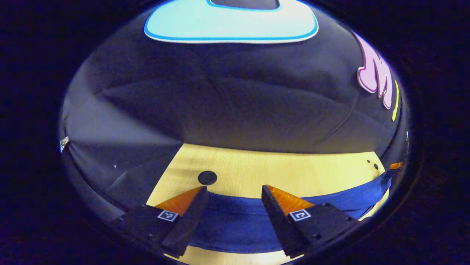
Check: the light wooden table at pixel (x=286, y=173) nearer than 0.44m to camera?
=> yes
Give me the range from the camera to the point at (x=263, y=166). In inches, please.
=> 13.8
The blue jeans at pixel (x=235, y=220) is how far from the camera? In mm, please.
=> 204
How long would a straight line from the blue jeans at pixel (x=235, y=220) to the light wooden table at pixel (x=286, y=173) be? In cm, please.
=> 22.4
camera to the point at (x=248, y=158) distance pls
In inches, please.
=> 14.6
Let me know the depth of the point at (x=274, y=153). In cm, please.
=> 39.0
